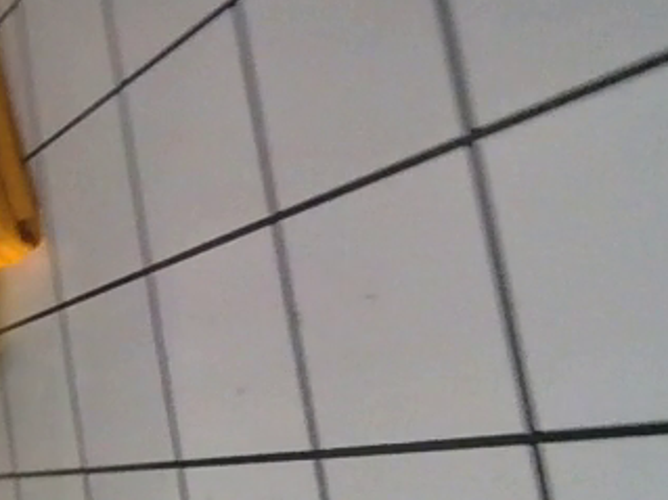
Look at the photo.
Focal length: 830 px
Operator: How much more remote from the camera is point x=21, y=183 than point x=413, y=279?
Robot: 201 mm
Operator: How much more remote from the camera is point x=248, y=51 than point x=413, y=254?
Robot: 60 mm
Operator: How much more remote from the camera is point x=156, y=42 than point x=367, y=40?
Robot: 95 mm
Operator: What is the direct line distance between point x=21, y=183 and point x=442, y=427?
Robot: 331 mm
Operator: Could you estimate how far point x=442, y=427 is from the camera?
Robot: 293 mm
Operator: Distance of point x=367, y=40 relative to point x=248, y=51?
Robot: 68 mm
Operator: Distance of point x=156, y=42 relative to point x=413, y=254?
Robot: 191 mm
